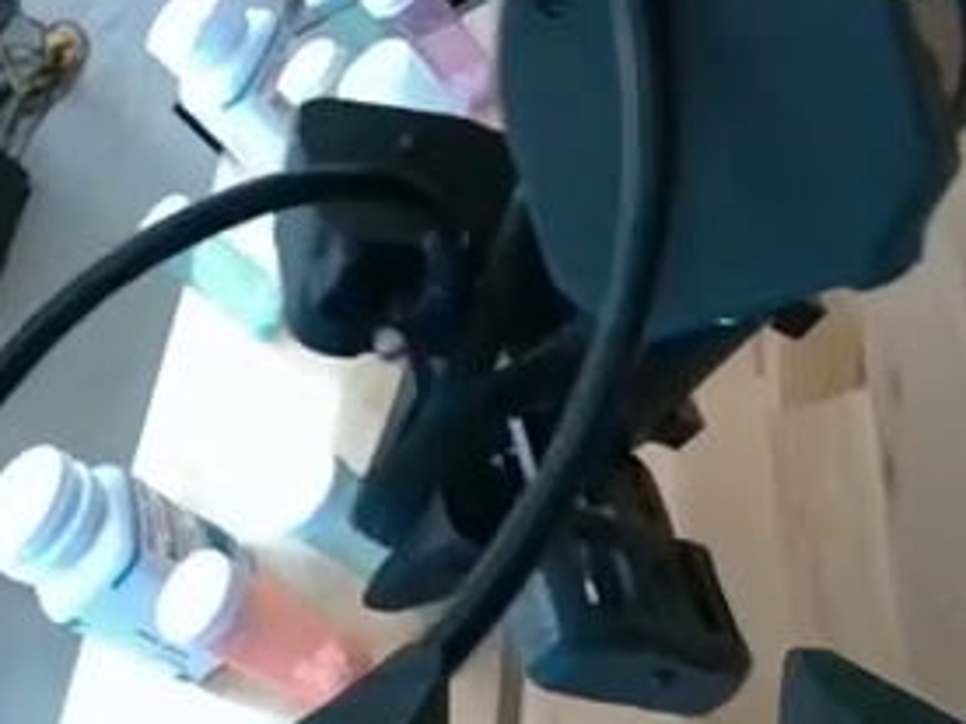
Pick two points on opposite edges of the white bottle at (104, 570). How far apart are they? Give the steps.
Physical span: about 4.8 cm
Opposite edges: (78, 631), (142, 487)
Apparent span = sqrt((142 - 78)^2 + (631 - 487)^2) = 158 px
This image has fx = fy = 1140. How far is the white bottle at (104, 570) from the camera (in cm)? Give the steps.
Distance = focal length * physical span / apparent span = 1140 * 4.8 / 158 = 34.6 cm
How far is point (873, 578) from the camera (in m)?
0.430
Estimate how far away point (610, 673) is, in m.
0.205
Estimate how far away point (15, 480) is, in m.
0.340
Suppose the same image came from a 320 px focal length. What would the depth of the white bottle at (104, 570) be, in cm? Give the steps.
Distance = focal length * physical span / apparent span = 320 * 4.8 / 158 = 9.7 cm
